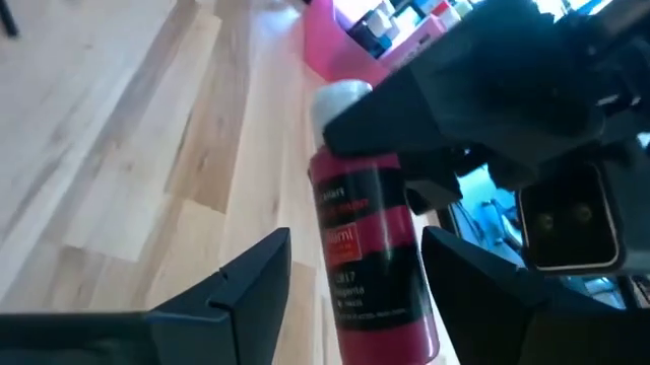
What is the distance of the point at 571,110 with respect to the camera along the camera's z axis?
100 millimetres

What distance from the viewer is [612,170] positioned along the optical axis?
0.127 metres

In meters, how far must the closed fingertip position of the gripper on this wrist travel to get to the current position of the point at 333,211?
0.013

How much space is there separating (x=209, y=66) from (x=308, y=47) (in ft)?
0.589

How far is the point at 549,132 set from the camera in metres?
0.104

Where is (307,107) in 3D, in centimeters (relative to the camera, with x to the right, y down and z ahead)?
(-2.8, -8.6, 38.1)

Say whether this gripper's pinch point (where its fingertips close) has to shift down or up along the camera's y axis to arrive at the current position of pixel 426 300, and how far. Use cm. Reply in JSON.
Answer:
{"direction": "down", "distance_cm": 2.0}

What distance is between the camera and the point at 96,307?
0.155 m

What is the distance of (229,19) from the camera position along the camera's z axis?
1.179 feet

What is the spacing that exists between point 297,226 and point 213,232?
0.075 meters

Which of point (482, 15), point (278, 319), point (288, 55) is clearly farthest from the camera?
point (288, 55)

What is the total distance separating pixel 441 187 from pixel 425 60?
0.070m

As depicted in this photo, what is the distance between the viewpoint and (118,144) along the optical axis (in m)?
0.202

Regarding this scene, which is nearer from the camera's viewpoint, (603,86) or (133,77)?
(603,86)

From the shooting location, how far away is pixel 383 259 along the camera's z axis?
10.4 cm

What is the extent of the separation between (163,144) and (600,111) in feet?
0.764

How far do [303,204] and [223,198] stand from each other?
0.251 feet

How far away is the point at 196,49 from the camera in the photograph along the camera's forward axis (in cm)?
29.8

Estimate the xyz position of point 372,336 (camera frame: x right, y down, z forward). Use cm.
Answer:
(1.3, 4.8, 10.2)

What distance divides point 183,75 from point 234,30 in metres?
0.116

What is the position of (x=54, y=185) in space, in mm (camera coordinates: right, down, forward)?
(-142, 1, 168)

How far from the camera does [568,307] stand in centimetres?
5.6

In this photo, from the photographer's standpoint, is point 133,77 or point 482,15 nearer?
point 482,15

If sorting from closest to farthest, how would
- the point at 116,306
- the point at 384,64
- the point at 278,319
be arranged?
the point at 278,319, the point at 116,306, the point at 384,64

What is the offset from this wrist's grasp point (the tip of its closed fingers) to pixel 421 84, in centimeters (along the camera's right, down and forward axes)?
(2.0, -5.1, 0.1)

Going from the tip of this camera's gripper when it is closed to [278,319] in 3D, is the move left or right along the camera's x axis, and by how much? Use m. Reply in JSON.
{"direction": "left", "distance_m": 0.025}

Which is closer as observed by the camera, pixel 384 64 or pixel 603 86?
pixel 603 86
